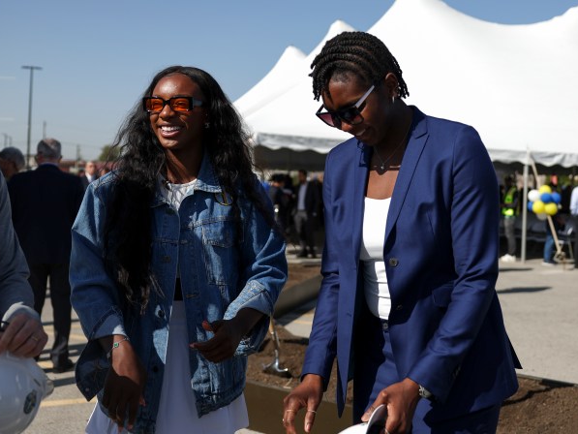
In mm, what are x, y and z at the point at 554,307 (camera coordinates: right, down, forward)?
(3725, 1271, 11411)

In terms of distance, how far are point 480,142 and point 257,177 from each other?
91 centimetres

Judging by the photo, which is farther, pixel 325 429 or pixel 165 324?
pixel 325 429

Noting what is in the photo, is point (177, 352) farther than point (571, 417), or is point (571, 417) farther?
point (571, 417)

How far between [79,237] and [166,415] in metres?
0.65

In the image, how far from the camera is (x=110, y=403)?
8.00 feet

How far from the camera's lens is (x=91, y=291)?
2583mm

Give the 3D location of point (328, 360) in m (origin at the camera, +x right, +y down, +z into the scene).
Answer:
(0.12, 0.44, 2.49)

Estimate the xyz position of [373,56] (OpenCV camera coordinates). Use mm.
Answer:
(248, -472, 2392)

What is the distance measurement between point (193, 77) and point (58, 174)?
196 inches

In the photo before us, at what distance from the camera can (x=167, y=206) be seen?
2726 mm

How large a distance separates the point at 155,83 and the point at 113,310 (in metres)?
0.82

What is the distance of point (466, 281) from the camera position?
2.23 metres

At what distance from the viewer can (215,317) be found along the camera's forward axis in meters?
2.68

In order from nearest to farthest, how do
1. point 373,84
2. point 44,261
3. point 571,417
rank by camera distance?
1. point 373,84
2. point 571,417
3. point 44,261

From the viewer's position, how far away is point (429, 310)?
7.56 ft

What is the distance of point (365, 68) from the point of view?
238 centimetres

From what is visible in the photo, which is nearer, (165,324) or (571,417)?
(165,324)

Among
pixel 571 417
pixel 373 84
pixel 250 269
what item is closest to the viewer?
pixel 373 84

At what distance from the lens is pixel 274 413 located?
528 cm

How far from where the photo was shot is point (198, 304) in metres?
2.67

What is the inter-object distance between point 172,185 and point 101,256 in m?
0.36

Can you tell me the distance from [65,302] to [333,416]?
11.2ft
